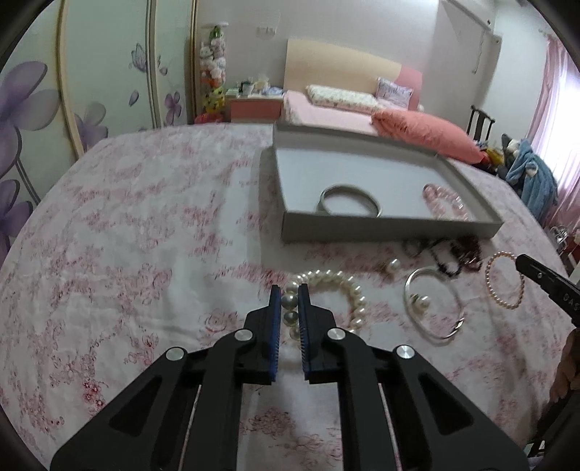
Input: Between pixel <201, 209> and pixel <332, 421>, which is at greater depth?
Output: Pixel <201, 209>.
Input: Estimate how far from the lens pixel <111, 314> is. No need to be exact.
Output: Approximately 0.12 metres.
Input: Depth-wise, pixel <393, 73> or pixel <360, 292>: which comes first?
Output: Pixel <360, 292>.
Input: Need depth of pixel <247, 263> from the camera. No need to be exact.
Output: Approximately 0.18 metres.
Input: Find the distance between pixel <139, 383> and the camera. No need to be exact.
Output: Approximately 0.04 metres.
